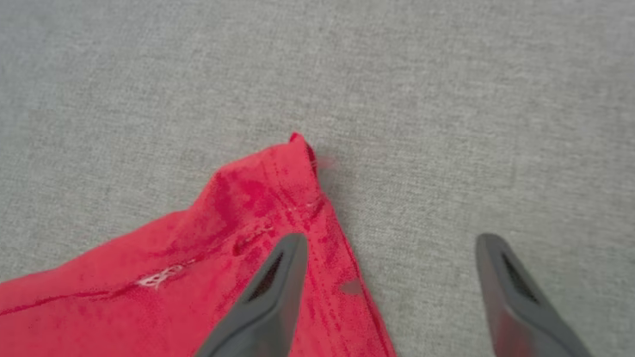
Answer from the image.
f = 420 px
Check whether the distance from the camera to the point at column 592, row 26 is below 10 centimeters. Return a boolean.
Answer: false
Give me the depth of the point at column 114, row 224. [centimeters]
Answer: 19.6 centimeters
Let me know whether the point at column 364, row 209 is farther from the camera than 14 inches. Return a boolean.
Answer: false
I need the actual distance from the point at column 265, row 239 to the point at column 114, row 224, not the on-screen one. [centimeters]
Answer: 7.2 centimeters
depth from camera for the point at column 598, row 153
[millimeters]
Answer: 147 millimeters
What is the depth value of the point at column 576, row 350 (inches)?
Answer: 2.5 inches
